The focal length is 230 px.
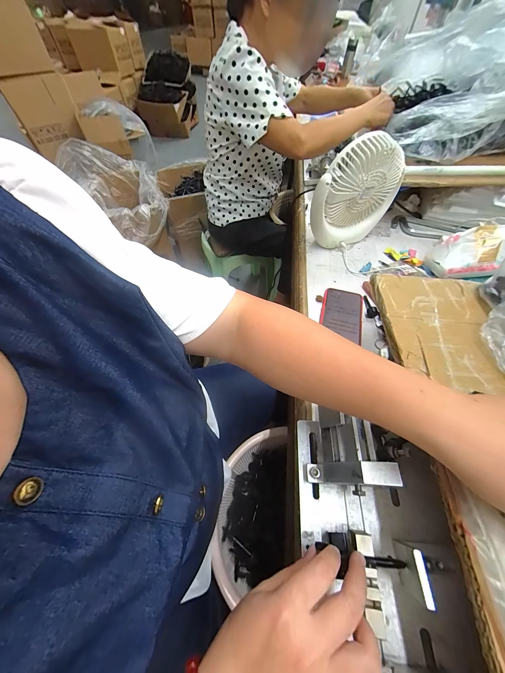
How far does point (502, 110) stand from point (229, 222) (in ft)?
2.404

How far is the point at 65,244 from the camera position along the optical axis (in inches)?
6.31

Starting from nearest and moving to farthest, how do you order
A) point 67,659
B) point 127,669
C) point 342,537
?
1. point 67,659
2. point 127,669
3. point 342,537

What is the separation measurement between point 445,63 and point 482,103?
0.972ft

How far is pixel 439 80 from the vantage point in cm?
70.8

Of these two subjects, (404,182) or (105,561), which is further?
(404,182)

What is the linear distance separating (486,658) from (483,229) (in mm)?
623

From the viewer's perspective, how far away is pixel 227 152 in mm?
730

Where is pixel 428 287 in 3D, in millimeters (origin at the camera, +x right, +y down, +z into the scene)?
(251, -70, 333)

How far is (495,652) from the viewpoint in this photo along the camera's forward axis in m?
0.152

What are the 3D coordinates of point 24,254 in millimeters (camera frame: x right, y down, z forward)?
(-148, -53, 152)

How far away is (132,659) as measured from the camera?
15.4 centimetres

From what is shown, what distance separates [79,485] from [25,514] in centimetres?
2.7

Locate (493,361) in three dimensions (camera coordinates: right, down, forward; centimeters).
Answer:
(27.3, 2.8, 26.6)

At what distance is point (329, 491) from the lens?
0.289 metres

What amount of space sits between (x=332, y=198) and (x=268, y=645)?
0.619 m

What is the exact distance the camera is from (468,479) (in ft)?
0.538

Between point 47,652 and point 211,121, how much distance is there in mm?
975

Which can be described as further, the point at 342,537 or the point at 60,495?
the point at 342,537

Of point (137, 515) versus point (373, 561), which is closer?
point (137, 515)

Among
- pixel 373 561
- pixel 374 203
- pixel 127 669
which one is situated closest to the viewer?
pixel 127 669

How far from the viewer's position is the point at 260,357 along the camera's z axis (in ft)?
0.821

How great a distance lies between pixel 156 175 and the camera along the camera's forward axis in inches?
54.98
